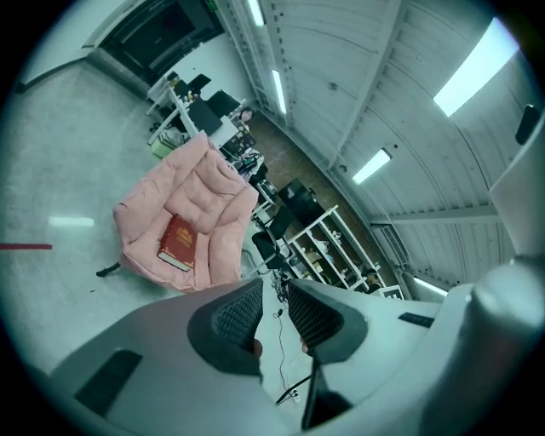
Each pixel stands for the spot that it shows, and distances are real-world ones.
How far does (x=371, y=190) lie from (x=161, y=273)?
3.355m

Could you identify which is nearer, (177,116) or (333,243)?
(177,116)

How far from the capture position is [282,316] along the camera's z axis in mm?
1437

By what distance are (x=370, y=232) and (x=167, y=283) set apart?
12.825 feet

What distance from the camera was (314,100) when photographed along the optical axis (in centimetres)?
196.6

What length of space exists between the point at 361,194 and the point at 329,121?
1.914 metres

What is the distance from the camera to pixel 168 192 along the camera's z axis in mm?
508

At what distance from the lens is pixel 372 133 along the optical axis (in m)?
1.488

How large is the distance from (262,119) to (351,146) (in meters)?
3.154

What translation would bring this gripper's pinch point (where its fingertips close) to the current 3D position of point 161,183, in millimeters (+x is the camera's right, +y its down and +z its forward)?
(-493, -190, 329)

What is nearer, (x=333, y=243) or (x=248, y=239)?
(x=248, y=239)

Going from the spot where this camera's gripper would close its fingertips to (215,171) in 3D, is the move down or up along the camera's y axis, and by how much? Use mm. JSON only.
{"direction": "up", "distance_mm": 326}

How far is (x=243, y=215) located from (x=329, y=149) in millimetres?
3038

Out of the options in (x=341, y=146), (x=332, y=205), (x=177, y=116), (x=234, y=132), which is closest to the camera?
(x=234, y=132)

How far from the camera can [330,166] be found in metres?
3.127

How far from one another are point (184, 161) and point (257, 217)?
265.5 centimetres

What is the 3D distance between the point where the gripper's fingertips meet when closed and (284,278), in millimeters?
2271

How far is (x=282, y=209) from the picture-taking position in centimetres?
154.2

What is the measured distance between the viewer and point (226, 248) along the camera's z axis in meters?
0.634

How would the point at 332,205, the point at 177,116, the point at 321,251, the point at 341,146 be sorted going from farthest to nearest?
the point at 332,205 → the point at 321,251 → the point at 341,146 → the point at 177,116

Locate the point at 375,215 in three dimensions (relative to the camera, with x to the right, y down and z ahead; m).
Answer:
(2.624, 0.015, 2.828)

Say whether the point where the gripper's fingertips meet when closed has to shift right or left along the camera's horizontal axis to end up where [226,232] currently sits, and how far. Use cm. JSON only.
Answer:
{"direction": "left", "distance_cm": 28.6}

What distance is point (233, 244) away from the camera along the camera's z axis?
68.4 centimetres

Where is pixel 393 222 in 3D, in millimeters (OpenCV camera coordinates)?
(2385, 148, 2026)

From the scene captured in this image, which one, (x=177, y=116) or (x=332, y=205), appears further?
(x=332, y=205)

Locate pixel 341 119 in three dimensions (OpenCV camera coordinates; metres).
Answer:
(1.191, -1.717, 1.839)

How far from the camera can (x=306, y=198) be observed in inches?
120.00
